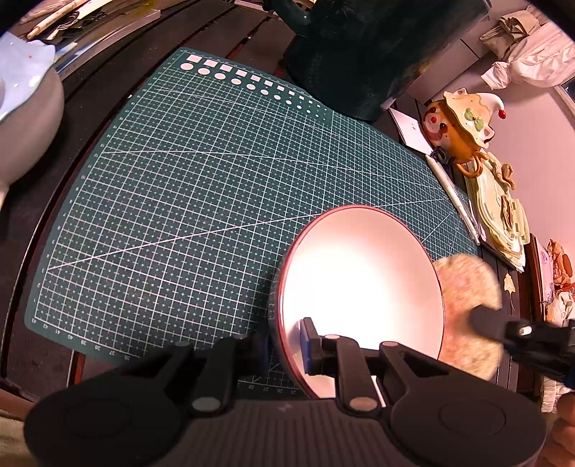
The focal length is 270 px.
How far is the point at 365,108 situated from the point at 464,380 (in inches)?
11.35

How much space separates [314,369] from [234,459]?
0.062 m

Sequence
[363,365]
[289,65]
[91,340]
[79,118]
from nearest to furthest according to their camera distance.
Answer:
[363,365]
[91,340]
[79,118]
[289,65]

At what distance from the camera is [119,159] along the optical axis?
15.5 centimetres

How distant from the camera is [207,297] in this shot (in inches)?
6.30

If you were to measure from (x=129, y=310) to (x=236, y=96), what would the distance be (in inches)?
7.98

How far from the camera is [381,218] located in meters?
0.150

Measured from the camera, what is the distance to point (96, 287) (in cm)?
13.2

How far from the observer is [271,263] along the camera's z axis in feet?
0.601

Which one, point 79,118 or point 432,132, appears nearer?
point 79,118

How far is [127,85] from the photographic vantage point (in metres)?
0.170

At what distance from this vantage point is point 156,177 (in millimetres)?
164

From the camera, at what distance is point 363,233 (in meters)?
0.154

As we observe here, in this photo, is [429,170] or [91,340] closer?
[91,340]

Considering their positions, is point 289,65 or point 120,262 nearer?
point 120,262

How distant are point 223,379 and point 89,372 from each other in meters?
0.116

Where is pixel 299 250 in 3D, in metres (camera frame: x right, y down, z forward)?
(0.008, -0.006, 0.140)

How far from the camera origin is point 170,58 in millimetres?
194

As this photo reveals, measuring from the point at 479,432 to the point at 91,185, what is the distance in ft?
0.743

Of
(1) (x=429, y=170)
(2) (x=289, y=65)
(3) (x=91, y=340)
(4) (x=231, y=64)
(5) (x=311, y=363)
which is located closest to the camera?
(5) (x=311, y=363)

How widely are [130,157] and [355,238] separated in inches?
6.54

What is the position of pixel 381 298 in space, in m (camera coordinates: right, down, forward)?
(0.062, 0.024, 0.166)

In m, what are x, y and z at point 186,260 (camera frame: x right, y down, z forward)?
(-0.063, -0.001, 0.160)
